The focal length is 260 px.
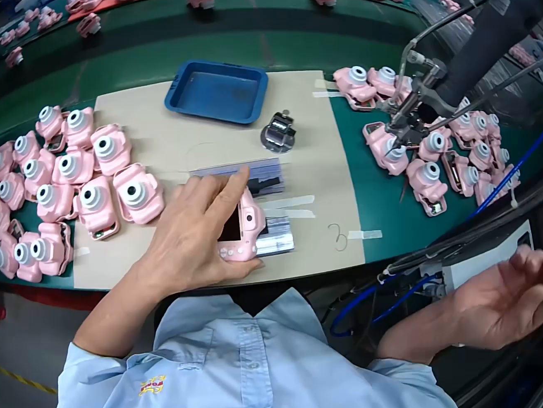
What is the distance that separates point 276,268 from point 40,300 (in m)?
0.79

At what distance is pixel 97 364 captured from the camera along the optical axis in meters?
0.20

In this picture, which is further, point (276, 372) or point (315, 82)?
point (315, 82)

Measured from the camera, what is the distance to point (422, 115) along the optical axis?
22.0cm

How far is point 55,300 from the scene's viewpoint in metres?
0.54

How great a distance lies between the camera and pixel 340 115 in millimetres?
422

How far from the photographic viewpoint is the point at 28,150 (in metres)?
0.30

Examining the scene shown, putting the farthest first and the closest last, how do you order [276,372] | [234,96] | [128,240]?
[234,96] > [128,240] > [276,372]

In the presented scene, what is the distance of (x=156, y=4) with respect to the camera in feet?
1.55

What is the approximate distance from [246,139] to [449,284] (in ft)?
1.79

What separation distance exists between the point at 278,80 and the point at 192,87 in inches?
6.13

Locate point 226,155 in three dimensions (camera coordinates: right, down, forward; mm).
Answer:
(-67, -73, 377)

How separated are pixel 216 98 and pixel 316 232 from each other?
0.879 feet

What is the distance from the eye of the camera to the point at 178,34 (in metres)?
0.47

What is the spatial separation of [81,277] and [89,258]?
1.37 inches

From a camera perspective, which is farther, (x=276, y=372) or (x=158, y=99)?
(x=158, y=99)

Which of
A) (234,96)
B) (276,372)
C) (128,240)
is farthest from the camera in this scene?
(234,96)

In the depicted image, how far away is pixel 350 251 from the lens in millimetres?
358

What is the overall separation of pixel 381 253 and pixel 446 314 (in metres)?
0.18

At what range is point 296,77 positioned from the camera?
42.9 centimetres

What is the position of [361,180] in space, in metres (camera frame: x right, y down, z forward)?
(0.145, -0.037, 0.391)

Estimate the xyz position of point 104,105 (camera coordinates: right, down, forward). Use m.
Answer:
(-0.311, -0.186, 0.377)
